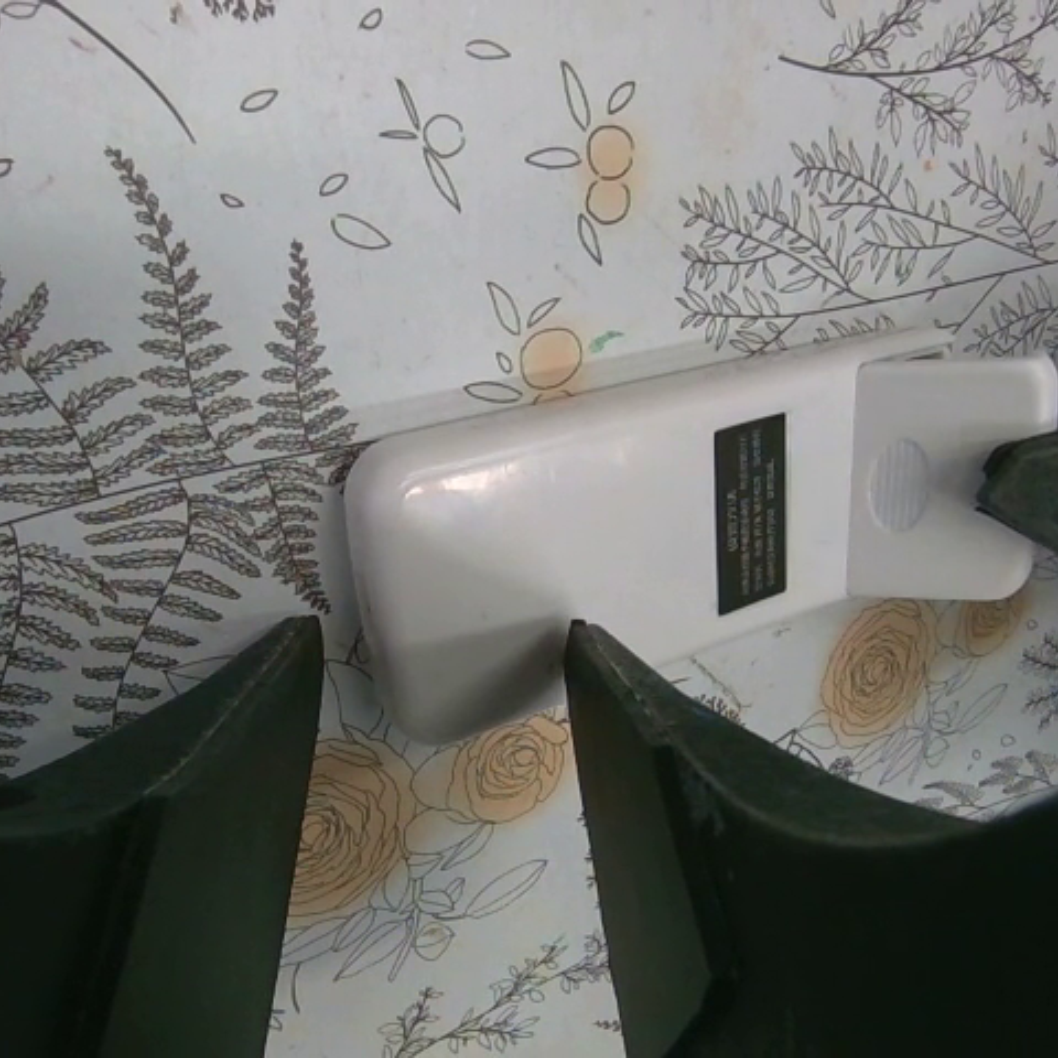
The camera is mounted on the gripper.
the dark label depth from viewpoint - 15.7 cm
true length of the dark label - 3.5 cm
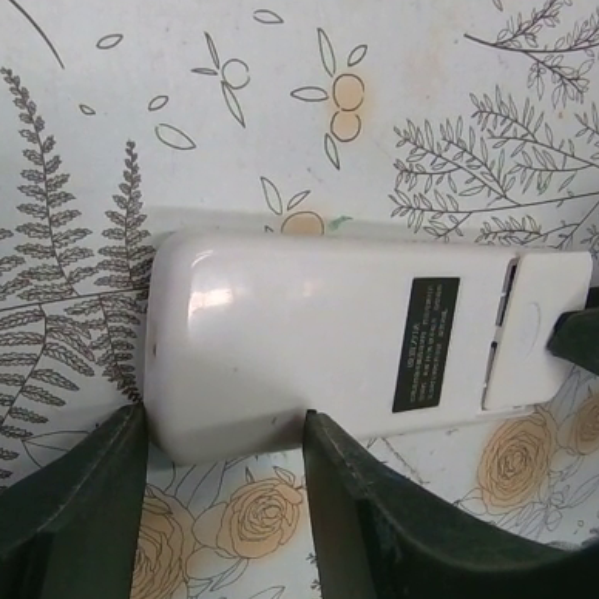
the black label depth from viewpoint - 15.8 cm
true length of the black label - 3.6 cm
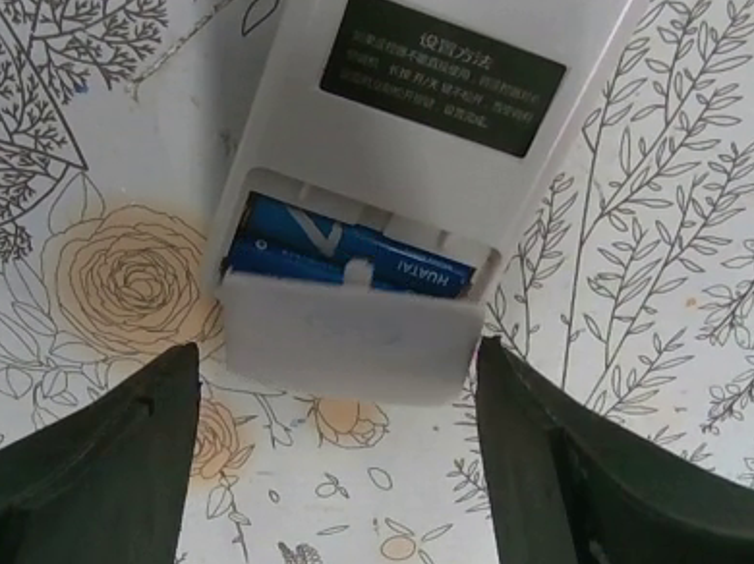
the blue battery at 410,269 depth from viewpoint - 14.4 cm
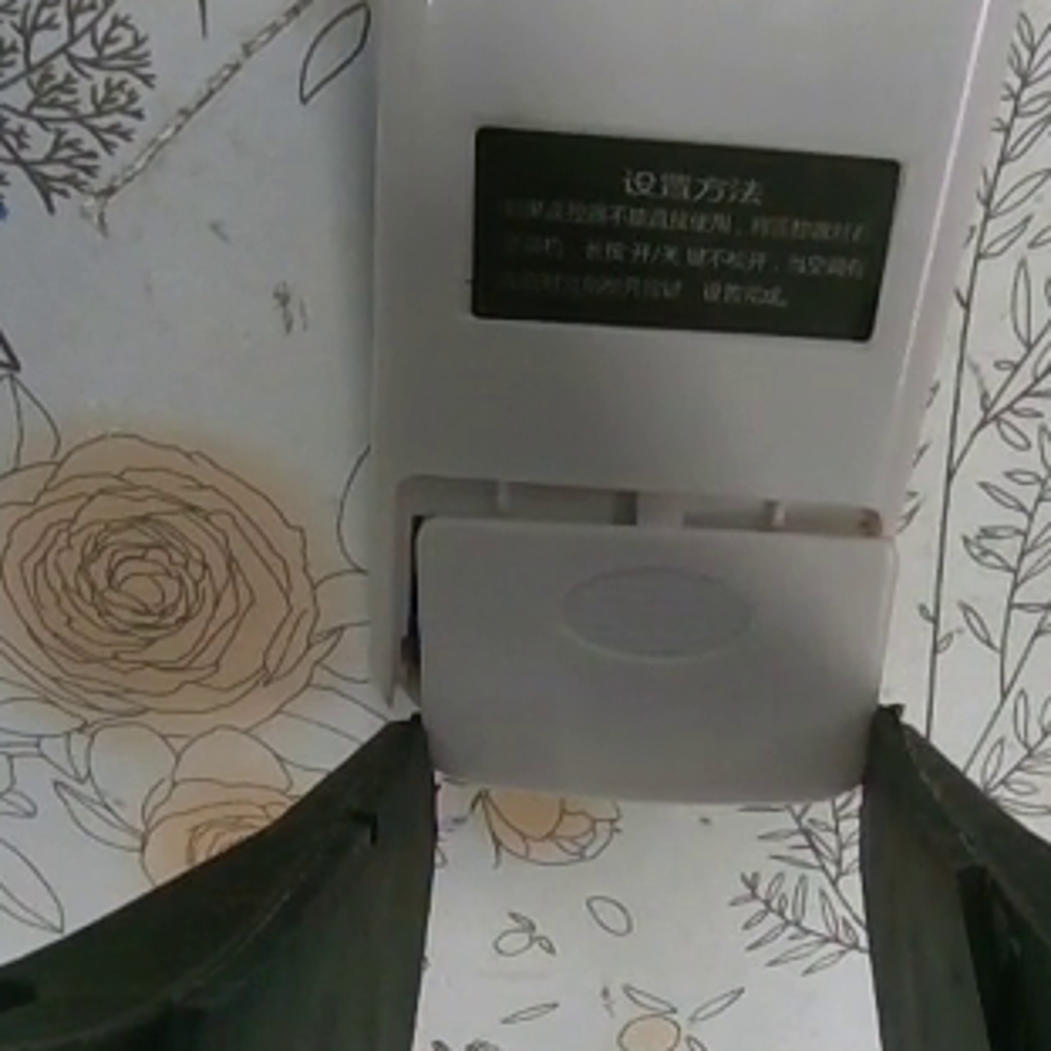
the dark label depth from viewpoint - 11.7 cm
